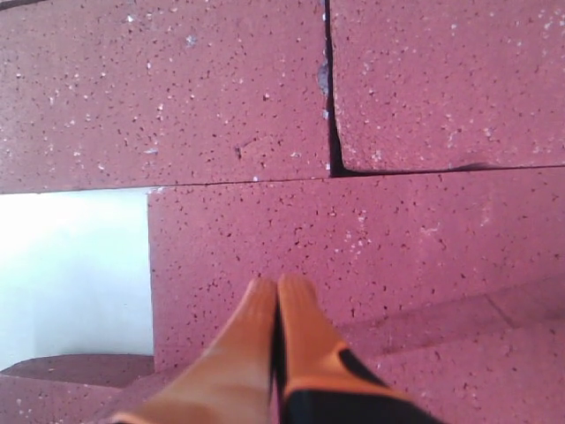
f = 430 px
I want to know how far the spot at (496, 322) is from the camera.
17.2 cm.

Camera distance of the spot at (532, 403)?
16.0 cm.

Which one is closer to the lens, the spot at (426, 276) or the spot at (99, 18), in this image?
The spot at (426, 276).

